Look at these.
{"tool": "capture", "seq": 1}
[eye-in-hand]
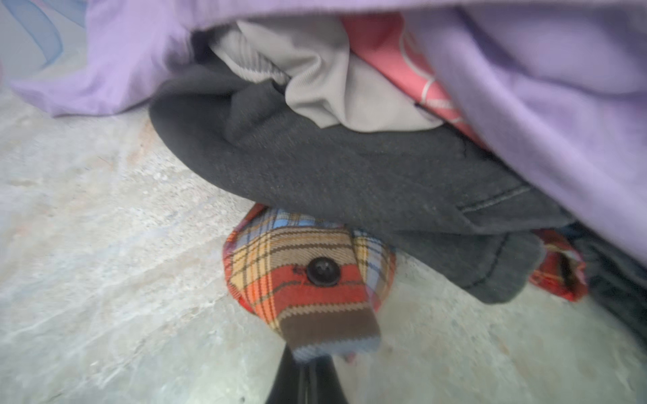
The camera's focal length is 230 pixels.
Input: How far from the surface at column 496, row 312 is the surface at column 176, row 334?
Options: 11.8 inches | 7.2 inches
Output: 7.2 inches
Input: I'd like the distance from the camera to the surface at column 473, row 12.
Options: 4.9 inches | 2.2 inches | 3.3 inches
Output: 3.3 inches
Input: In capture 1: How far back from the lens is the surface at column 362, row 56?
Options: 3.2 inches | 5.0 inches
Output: 5.0 inches
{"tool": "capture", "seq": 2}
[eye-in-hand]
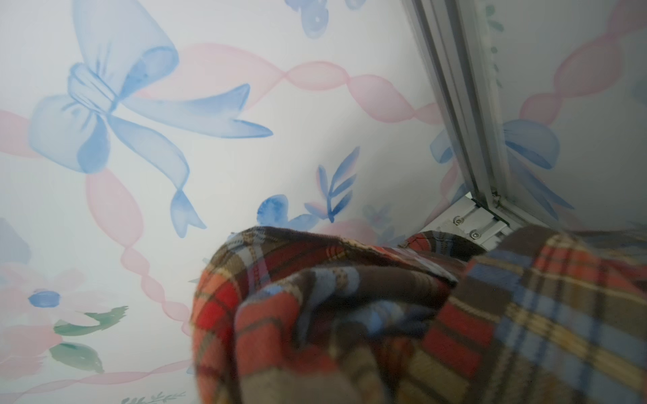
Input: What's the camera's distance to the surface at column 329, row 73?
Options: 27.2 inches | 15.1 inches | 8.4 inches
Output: 8.4 inches
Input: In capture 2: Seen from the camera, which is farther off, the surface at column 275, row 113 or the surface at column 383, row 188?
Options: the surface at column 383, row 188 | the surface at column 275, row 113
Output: the surface at column 383, row 188
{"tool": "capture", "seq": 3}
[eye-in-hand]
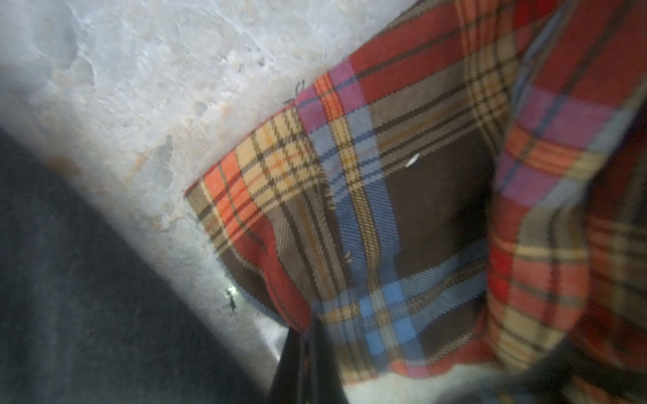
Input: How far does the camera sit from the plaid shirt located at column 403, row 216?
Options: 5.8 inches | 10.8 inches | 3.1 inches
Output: 3.1 inches
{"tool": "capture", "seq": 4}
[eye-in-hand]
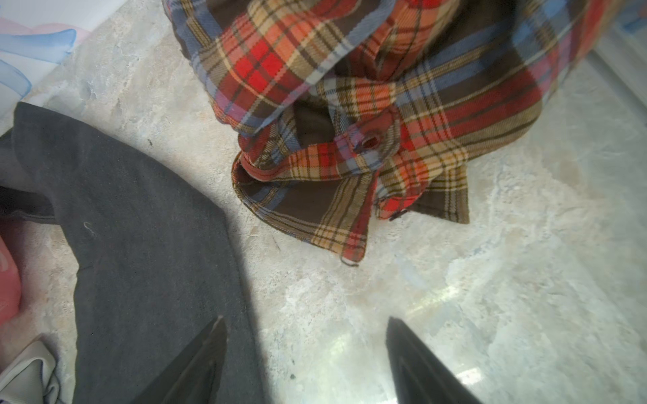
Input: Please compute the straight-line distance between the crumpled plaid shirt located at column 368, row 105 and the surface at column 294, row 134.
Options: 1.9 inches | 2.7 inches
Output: 1.9 inches
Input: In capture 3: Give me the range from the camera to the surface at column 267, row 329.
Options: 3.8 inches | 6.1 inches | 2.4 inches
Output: 3.8 inches
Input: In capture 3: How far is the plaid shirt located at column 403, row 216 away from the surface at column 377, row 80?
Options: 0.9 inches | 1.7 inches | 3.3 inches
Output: 1.7 inches
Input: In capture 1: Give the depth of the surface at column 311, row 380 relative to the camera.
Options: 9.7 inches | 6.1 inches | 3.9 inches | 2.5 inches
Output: 2.5 inches
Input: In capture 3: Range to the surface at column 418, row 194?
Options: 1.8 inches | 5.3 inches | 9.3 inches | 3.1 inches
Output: 3.1 inches
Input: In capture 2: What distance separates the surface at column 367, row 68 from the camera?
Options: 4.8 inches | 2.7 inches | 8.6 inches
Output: 8.6 inches
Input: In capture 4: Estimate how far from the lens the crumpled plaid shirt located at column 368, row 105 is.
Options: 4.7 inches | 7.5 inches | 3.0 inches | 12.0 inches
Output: 4.7 inches
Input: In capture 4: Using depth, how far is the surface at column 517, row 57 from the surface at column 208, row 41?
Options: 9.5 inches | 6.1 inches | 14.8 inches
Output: 6.1 inches
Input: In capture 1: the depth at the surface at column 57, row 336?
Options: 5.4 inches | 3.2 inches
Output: 5.4 inches
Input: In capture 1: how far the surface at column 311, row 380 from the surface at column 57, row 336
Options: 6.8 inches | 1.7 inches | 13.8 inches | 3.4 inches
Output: 6.8 inches
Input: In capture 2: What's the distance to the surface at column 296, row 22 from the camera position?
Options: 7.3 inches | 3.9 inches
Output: 7.3 inches
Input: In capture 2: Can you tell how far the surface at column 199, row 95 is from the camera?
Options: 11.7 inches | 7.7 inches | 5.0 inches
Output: 7.7 inches
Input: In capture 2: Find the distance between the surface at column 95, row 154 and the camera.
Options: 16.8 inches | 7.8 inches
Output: 7.8 inches
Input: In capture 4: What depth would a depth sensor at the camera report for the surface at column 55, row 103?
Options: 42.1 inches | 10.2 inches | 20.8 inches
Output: 10.2 inches
